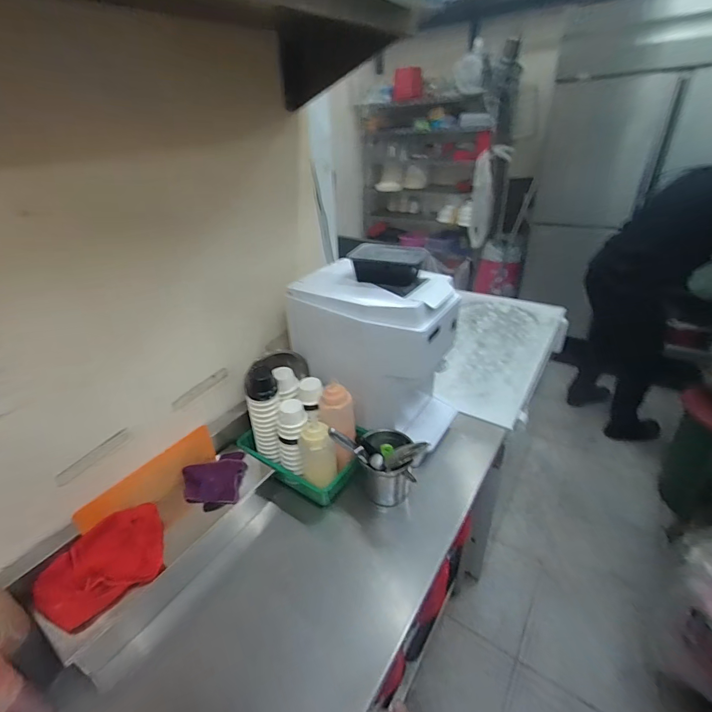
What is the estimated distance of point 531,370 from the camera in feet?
4.76

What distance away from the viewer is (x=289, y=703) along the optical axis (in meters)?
0.73

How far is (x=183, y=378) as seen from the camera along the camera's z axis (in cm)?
89.3

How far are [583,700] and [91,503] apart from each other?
4.980ft

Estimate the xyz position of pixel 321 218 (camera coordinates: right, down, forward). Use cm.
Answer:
(-10.6, -42.3, 117.9)

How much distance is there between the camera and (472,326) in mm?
1661

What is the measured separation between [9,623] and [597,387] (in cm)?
283.5

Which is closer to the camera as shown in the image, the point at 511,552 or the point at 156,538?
the point at 156,538

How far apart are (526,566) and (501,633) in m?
0.24

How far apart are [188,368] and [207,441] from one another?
0.18 meters

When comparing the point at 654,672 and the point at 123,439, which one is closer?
the point at 123,439

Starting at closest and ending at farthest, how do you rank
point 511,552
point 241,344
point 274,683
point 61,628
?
1. point 61,628
2. point 274,683
3. point 241,344
4. point 511,552

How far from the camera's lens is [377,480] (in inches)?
35.58

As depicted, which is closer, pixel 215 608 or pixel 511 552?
pixel 215 608

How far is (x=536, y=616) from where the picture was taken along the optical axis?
1.36 metres

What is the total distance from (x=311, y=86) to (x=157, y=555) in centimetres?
104.5

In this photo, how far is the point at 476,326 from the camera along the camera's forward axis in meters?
1.67

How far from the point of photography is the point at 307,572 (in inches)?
32.73

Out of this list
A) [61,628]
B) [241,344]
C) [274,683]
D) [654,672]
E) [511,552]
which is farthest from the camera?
[511,552]

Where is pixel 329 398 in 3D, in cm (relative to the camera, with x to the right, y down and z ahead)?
(-6.2, 9.7, 89.9)

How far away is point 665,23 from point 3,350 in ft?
8.61

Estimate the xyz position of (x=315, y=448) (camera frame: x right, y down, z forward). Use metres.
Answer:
(-0.091, 0.204, 0.860)

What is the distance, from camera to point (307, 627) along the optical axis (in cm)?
78.6
